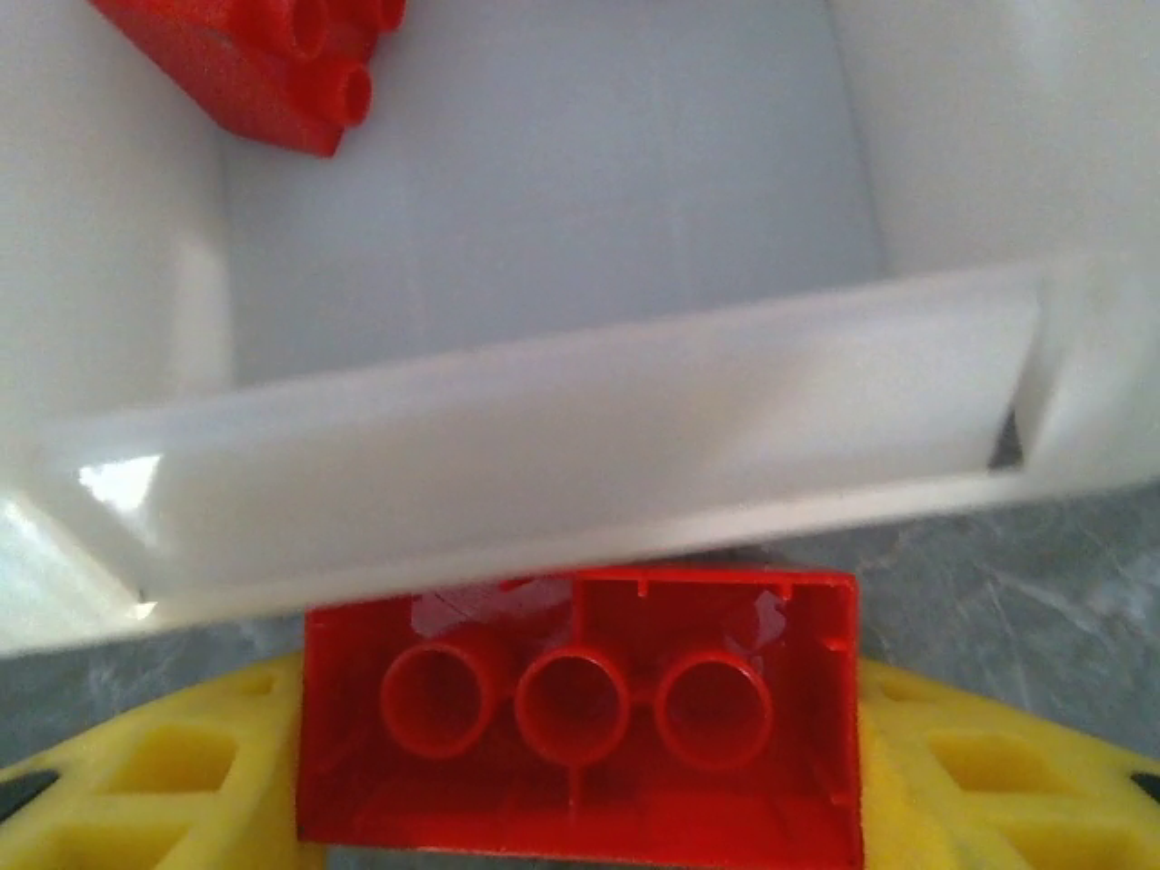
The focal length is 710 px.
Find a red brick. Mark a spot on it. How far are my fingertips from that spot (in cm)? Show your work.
Where the fingertips would meet: at (590, 695), depth ≈ 9.3 cm
Red brick: at (580, 698), depth ≈ 8.3 cm
Ahead = object depth - fingertip depth = 8.3 - 9.3 = -1.0 cm
Right of the fingertips ≈ -0.1 cm
Down from the fingertips ≈ -0.3 cm
Total distance = √(ahead² + right² + down²) = √((-1.0)² + (-0.1)² + (-0.3)²) = 1.0 cm
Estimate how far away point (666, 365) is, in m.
0.06
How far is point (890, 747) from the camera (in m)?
0.07
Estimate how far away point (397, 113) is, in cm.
11.4
